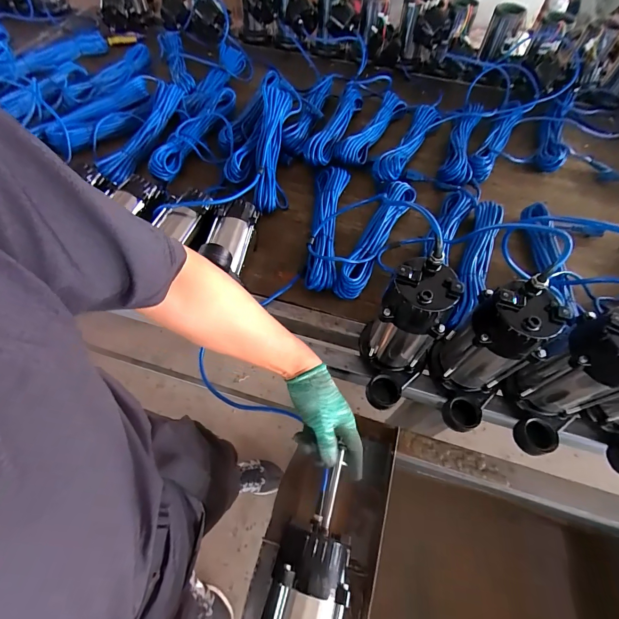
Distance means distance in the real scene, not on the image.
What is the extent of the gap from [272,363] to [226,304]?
4.07 inches

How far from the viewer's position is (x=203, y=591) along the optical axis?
1.053 metres

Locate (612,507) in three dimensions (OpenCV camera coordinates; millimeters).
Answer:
(470, 306, 528)

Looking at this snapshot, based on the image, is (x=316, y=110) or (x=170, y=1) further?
(x=170, y=1)

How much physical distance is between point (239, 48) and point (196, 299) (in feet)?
3.899

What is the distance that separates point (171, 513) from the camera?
370 mm

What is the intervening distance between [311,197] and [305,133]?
0.214 m

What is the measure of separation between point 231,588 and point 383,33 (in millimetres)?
1847

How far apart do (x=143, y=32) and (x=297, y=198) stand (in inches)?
40.48

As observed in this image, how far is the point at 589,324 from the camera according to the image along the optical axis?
46.3 cm

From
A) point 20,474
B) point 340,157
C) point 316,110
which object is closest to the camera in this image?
point 20,474

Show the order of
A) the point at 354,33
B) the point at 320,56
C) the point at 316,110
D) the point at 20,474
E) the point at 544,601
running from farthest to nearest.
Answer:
the point at 320,56 → the point at 354,33 → the point at 316,110 → the point at 544,601 → the point at 20,474

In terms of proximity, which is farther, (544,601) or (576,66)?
(576,66)

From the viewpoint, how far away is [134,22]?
1.279m

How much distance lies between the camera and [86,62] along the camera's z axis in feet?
3.746

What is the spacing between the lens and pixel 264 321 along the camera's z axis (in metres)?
0.446

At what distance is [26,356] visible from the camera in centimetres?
20.0

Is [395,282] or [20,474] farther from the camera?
[395,282]

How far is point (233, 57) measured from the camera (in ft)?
3.987

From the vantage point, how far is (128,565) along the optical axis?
28.3cm

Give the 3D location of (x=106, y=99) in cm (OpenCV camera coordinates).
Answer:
(-56.7, -58.8, 95.3)

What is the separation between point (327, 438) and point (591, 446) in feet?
1.589

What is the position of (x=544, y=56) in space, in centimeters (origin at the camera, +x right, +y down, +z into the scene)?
(73.0, -78.6, 106.0)
